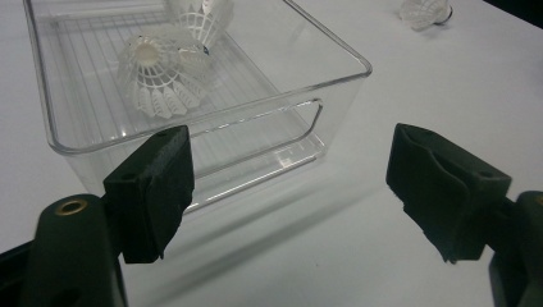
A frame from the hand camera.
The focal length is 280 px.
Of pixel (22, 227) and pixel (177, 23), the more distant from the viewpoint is pixel (177, 23).
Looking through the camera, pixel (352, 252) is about 7in away.
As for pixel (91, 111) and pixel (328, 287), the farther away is pixel (91, 111).
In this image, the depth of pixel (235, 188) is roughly 7in.
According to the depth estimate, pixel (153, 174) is 3in from the camera.
